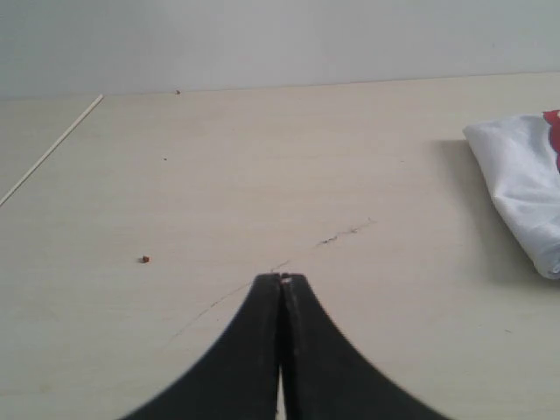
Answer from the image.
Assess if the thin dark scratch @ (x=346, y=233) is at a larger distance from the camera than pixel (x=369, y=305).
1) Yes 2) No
1

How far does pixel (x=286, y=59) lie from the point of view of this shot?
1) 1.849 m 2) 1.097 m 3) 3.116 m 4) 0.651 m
4

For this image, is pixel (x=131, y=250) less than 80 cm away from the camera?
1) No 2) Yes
2

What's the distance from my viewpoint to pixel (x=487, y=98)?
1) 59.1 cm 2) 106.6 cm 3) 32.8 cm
1

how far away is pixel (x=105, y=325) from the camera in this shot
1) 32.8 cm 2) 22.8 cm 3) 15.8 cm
1

